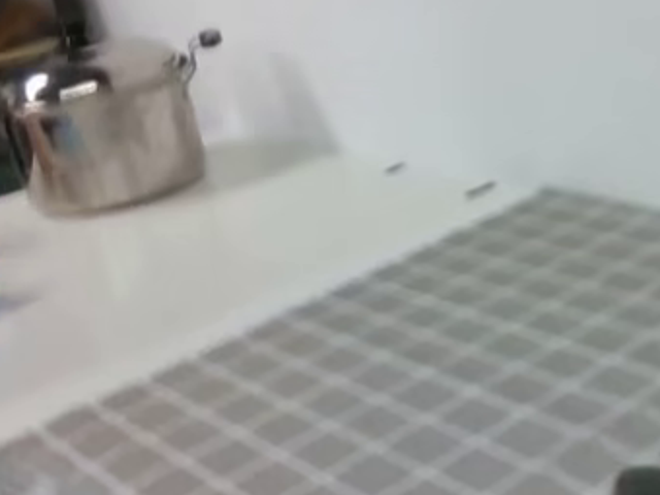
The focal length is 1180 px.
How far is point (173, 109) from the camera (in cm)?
123.6
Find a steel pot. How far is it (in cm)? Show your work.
Pixel: (99, 119)
Opposite edges: (92, 45), (131, 203)
Apparent span = √((131 - 92)² + (203 - 45)²) = 163 px
Physical span ≈ 17.0 cm
Depth = focal length × physical span / apparent span = 1180 × 17.0 / 163 = 123.1 cm
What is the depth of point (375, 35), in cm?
118.9
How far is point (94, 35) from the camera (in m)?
1.69
